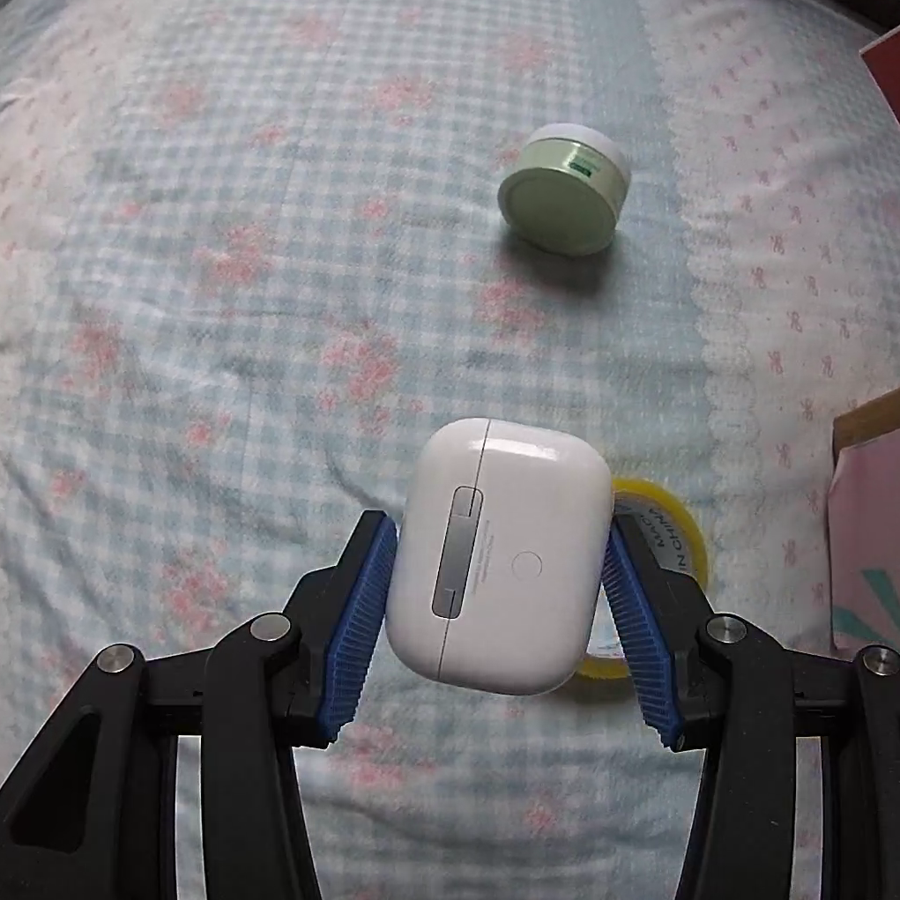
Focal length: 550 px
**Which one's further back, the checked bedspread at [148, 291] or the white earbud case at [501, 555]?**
The checked bedspread.

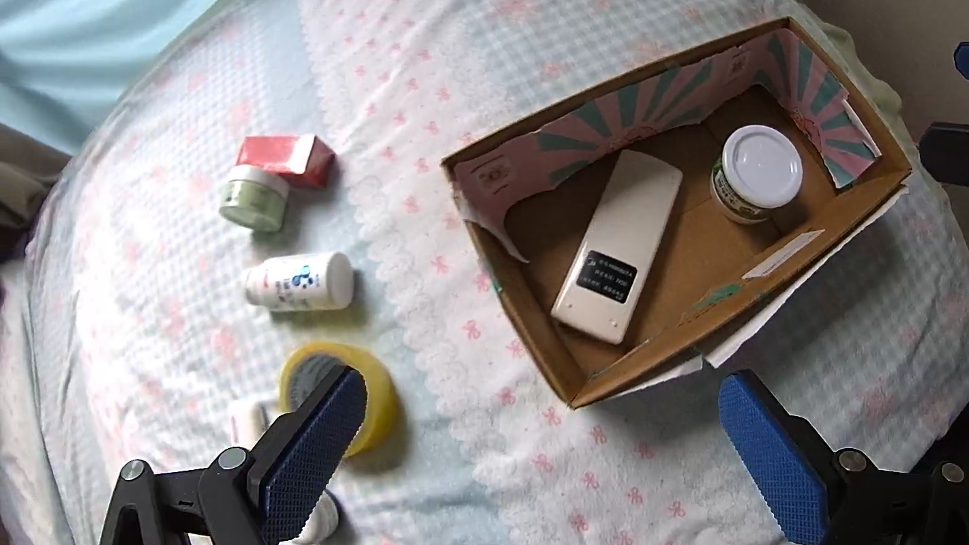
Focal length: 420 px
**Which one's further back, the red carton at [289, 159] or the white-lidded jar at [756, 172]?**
The red carton.

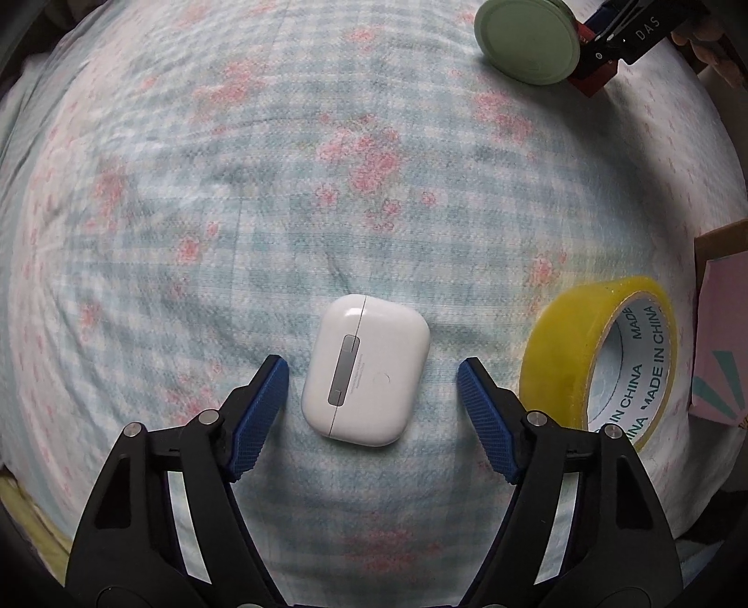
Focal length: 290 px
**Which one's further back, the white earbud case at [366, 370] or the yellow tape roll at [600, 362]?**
The yellow tape roll.

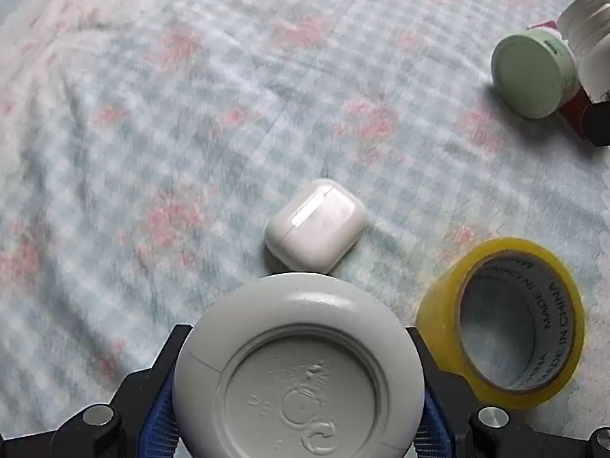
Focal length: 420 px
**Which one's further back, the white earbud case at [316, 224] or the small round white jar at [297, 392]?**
The white earbud case.

